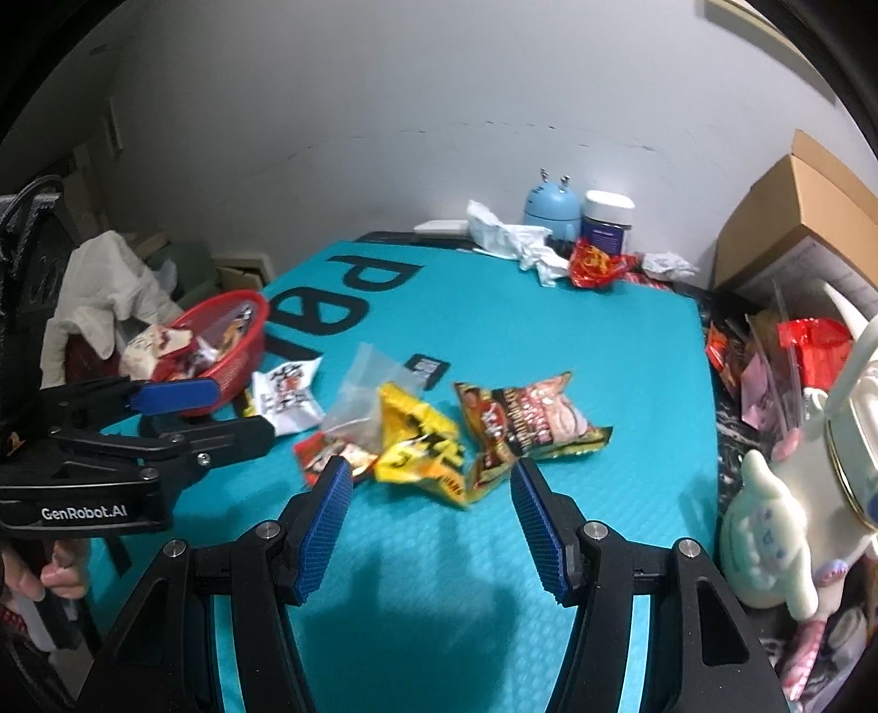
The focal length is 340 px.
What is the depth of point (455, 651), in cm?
13.5
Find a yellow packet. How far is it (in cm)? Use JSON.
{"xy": [422, 454], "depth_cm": 17.7}
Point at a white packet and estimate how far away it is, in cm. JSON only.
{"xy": [285, 399], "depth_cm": 24.9}
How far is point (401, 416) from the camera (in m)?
0.20
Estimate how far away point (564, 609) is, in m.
0.14
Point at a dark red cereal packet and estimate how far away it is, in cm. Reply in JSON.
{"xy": [535, 422], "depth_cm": 19.3}
